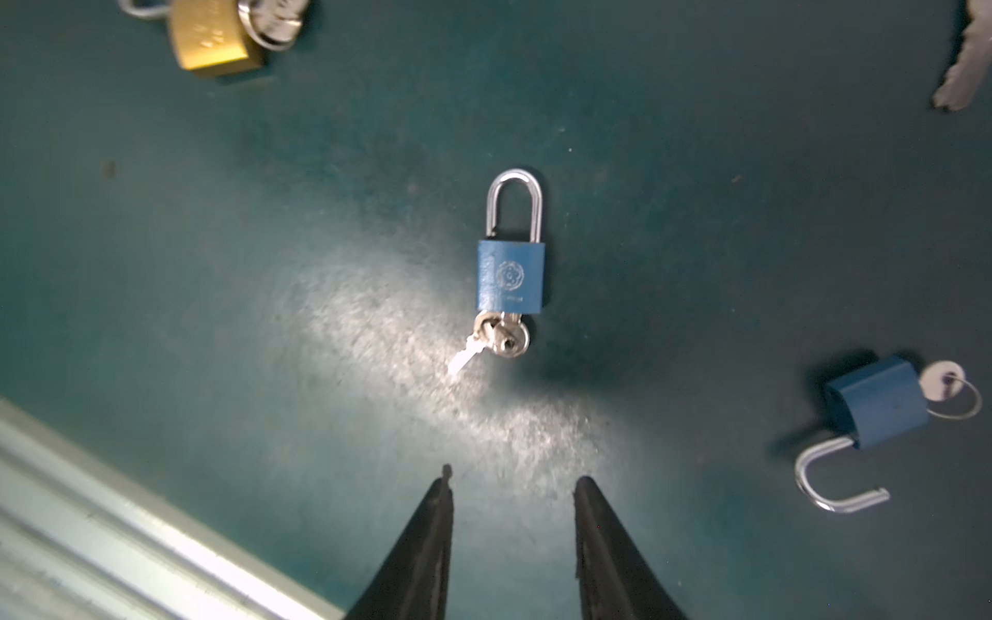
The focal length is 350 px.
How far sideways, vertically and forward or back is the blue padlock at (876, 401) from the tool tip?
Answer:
Right: 130 mm, up: 1 mm and forward: 32 mm
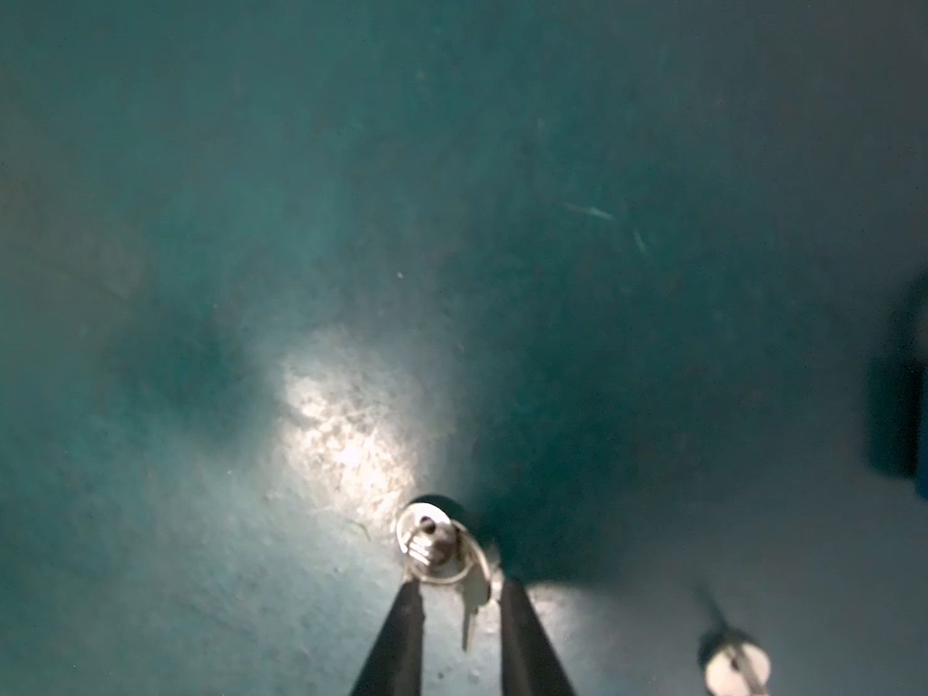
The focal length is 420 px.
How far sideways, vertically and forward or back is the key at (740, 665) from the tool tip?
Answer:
Right: 65 mm, down: 15 mm and back: 4 mm
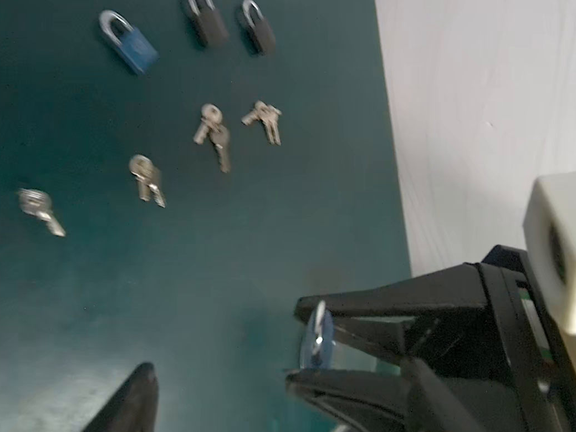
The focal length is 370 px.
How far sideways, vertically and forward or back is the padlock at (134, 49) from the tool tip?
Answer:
Left: 103 mm, up: 40 mm and forward: 228 mm
